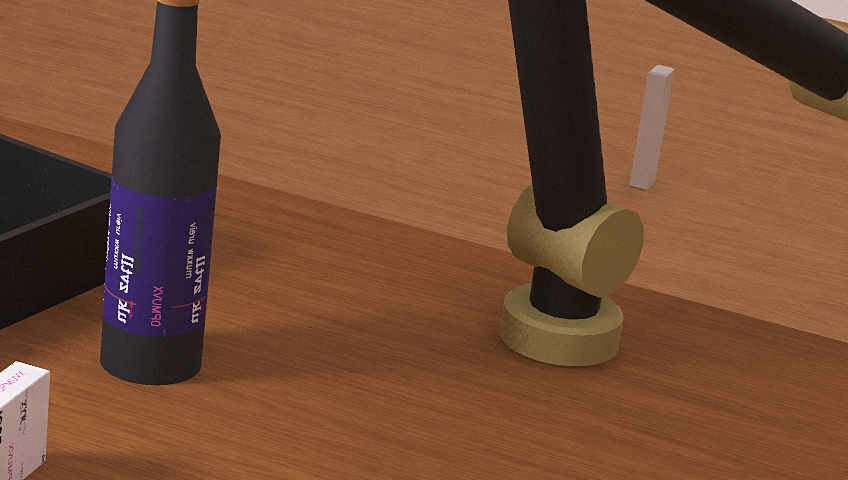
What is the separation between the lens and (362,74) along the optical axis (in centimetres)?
491.7

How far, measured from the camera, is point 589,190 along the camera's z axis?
160.2 cm

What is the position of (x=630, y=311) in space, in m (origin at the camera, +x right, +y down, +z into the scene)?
(0.175, 0.060, 1.769)

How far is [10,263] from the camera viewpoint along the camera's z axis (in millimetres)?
1584

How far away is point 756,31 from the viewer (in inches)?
64.47

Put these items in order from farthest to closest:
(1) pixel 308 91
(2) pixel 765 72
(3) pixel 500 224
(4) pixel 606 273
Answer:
1. (2) pixel 765 72
2. (1) pixel 308 91
3. (3) pixel 500 224
4. (4) pixel 606 273

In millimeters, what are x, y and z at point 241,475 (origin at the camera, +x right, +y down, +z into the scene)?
(-125, 162, 1436)

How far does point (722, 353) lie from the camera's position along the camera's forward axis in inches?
67.42

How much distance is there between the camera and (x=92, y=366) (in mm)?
1560

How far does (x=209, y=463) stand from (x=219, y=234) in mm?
406

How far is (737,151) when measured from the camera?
4724 millimetres

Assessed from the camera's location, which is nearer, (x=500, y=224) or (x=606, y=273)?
(x=606, y=273)

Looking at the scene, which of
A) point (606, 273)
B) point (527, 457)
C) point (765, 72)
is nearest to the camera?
point (527, 457)

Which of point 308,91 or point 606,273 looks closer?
point 606,273

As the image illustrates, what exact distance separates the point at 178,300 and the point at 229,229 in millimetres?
313

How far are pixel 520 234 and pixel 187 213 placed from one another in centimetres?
28.8

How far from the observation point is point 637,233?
1645 millimetres

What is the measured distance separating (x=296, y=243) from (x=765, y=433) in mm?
459

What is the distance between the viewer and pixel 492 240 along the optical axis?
406.9 cm

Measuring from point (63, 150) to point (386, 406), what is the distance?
0.55 m

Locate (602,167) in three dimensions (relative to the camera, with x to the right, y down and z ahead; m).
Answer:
(0.137, -0.056, 1.607)

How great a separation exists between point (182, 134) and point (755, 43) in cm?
47.3
